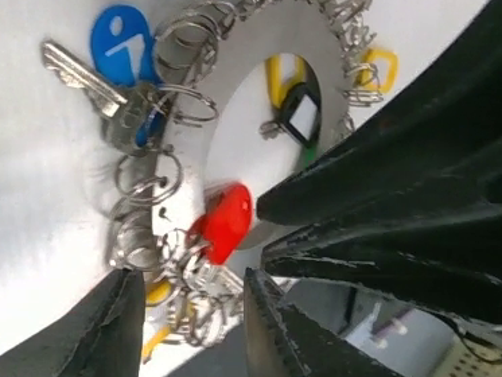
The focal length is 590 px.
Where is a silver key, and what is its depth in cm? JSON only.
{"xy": [65, 65], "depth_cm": 16.9}
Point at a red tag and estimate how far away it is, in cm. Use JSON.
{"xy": [224, 226], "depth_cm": 24.3}
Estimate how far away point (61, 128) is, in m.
0.178
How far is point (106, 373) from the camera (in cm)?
8.7
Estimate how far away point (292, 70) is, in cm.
25.3
